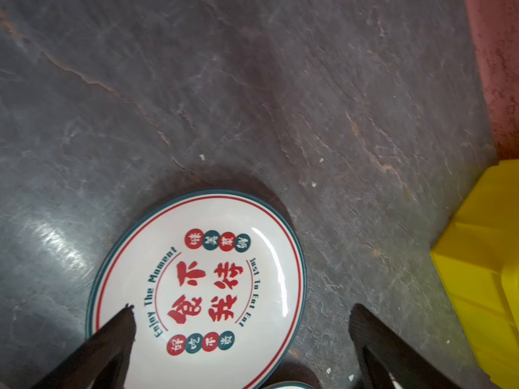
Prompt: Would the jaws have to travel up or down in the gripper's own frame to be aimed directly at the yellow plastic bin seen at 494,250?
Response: Down.

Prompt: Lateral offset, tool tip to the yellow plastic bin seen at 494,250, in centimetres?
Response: 34.2 cm right.

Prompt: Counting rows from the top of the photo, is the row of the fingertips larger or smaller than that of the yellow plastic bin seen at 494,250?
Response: Larger.

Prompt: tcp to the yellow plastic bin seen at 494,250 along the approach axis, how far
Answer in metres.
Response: 0.169 m.

